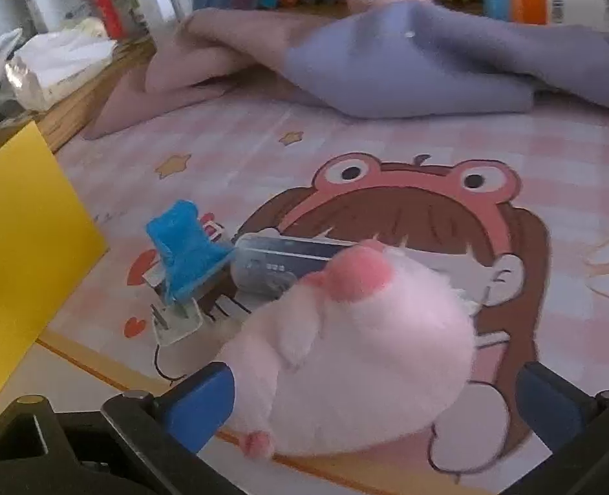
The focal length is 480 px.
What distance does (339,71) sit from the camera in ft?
1.159

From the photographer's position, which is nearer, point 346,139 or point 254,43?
point 346,139

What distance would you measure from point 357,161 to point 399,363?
0.703ft

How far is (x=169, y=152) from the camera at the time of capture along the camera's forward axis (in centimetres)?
43.3

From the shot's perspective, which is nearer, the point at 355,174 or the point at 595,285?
the point at 595,285

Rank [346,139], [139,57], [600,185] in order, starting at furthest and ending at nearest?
1. [139,57]
2. [346,139]
3. [600,185]

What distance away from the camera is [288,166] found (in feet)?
1.173

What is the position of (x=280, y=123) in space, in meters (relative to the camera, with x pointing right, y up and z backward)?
(-0.022, 0.107, -0.410)

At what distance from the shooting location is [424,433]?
19.0cm

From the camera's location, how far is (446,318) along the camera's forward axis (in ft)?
0.508

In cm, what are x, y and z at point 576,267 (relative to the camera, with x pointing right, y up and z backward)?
(14.2, -1.0, -22.4)

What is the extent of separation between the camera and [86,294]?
32.0cm

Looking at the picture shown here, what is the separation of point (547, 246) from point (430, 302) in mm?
127

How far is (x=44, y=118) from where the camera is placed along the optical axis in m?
0.506

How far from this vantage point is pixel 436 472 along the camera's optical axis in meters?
0.176

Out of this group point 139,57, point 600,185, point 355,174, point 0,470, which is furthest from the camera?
point 139,57

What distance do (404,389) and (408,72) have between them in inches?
10.28

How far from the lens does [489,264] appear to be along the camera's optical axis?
0.243 m

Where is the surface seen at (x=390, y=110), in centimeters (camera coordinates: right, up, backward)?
(6.4, 10.5, -35.7)

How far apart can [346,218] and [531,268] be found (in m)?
0.117

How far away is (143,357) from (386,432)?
159mm

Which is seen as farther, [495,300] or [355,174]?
[355,174]
